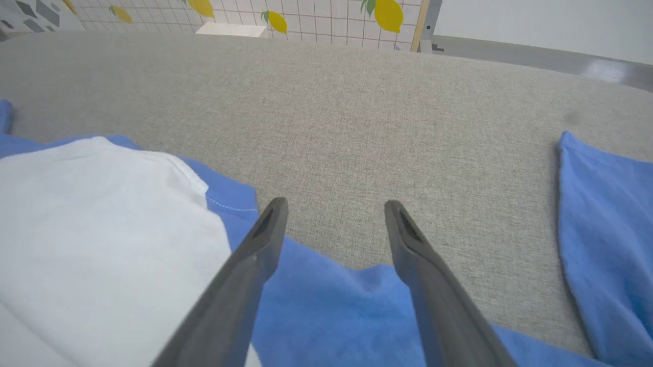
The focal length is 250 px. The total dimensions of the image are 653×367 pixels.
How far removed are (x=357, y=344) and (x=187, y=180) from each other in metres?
0.136

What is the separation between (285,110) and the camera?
0.759 feet

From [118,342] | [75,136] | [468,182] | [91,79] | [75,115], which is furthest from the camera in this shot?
[91,79]

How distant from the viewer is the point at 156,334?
0.102 m

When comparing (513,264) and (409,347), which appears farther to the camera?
(513,264)

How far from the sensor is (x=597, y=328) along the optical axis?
126mm

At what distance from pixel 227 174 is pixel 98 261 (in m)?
0.095

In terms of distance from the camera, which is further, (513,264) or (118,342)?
(513,264)

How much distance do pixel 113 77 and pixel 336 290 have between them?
1.092ft

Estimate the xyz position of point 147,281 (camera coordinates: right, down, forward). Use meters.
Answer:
(-0.080, 0.044, 0.112)

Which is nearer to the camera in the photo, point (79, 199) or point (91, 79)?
point (79, 199)

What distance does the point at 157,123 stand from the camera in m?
0.224

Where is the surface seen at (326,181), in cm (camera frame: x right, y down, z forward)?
(0.0, -0.1, 18.6)

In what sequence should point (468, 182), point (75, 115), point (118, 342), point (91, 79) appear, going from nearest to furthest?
1. point (118, 342)
2. point (468, 182)
3. point (75, 115)
4. point (91, 79)

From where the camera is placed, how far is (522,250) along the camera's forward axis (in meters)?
0.156

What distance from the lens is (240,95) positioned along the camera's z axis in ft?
0.808

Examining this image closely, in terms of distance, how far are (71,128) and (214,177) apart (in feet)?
0.550

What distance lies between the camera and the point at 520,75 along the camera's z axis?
277 millimetres

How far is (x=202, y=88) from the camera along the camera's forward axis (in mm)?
253

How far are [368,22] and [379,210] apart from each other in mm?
743

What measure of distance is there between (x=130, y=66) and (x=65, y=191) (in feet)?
0.741

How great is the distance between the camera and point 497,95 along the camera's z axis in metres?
0.249

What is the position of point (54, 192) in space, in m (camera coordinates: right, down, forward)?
(-0.150, 0.005, 0.133)
